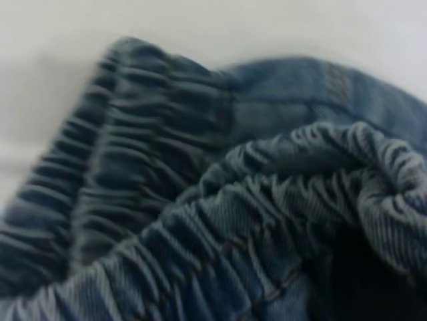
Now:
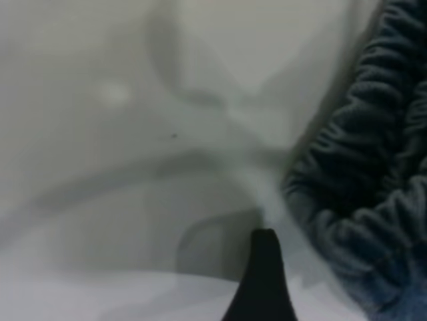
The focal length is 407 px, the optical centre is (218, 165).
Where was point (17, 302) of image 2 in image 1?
out of view
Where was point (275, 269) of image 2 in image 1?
on the gripper
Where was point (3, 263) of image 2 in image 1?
out of view
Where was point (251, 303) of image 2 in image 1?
on the gripper
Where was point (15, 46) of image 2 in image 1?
out of view
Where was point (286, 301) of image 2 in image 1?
on the gripper
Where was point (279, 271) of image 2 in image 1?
on the gripper
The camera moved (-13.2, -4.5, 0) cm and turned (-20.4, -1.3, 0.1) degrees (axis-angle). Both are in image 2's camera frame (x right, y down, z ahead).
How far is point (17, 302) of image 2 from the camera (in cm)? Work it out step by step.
Match in image 1: out of view, so can't triangulate
Estimated depth: about 11.0 cm
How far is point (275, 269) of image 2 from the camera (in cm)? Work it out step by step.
Match in image 1: it moves with the camera, so can't triangulate
Estimated depth: about 10.2 cm
